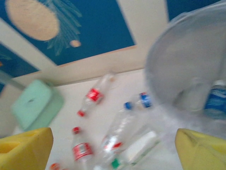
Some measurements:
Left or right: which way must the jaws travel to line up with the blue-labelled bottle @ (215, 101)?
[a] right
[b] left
[a] right
